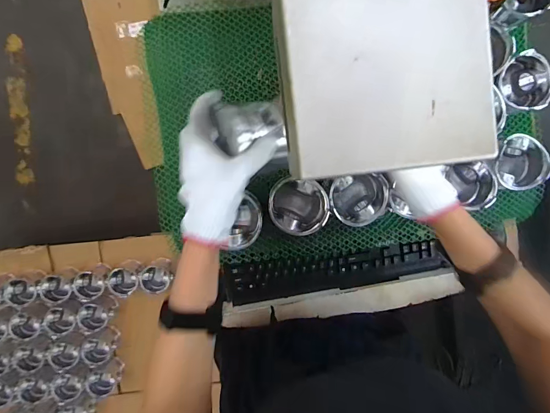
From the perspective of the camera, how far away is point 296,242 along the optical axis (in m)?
0.601

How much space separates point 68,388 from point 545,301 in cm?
133.1

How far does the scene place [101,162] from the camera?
1617 millimetres

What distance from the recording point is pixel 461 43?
0.476ft

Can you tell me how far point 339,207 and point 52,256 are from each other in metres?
1.024

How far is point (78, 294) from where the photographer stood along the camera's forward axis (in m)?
1.110

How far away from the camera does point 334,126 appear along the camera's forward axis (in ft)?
0.490

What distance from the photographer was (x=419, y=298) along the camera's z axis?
0.724 m

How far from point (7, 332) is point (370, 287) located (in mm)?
1128

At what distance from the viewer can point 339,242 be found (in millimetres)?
614

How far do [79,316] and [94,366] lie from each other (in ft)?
0.559

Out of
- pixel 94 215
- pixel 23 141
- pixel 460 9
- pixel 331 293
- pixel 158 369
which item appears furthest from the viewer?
pixel 94 215

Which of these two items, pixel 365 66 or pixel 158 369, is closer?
pixel 365 66

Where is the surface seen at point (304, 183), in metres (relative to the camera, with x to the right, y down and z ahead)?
(0.047, -0.036, 0.513)

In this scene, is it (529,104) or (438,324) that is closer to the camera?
(529,104)

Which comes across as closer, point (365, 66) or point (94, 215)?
point (365, 66)

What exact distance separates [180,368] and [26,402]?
1.146m

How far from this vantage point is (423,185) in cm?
37.1

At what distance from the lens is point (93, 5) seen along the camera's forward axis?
1.263 m

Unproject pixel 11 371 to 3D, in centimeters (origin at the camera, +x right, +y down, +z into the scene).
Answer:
(-81.9, 51.2, 112.9)

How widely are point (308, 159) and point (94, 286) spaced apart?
3.908 ft

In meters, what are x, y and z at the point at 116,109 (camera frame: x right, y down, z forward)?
(-0.621, -0.384, 1.341)

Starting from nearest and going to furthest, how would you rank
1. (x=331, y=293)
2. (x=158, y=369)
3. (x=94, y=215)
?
(x=158, y=369) → (x=331, y=293) → (x=94, y=215)
